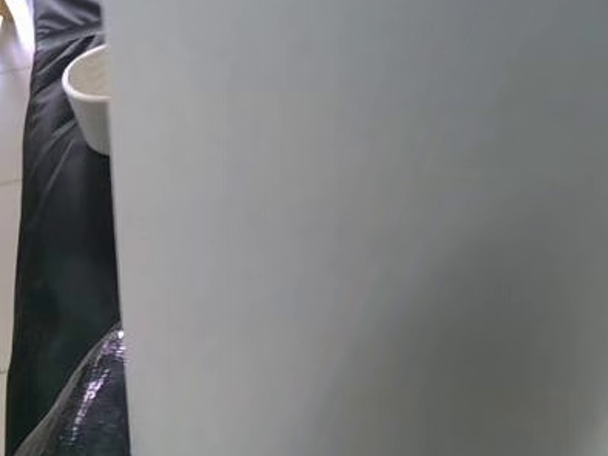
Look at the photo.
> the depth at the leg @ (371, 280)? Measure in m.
Roughly 0.055m
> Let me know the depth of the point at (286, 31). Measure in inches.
Roughly 2.0in
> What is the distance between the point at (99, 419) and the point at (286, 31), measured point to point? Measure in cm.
Roughly 4.3cm
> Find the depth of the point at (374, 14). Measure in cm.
Roughly 5.0cm
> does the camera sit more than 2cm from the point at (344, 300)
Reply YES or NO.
YES
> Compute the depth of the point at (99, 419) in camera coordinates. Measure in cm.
Roughly 6.3cm
